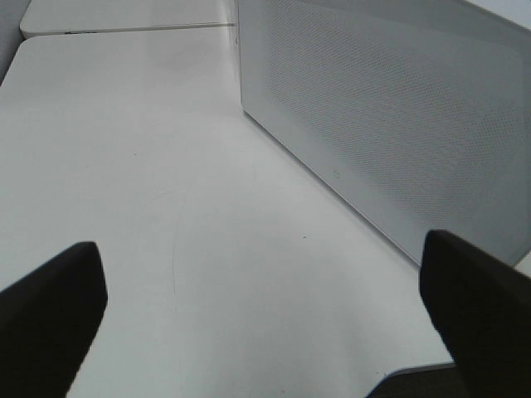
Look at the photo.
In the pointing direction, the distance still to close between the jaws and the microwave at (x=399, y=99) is 22 cm.
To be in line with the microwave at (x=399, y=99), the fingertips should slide 11 cm right.
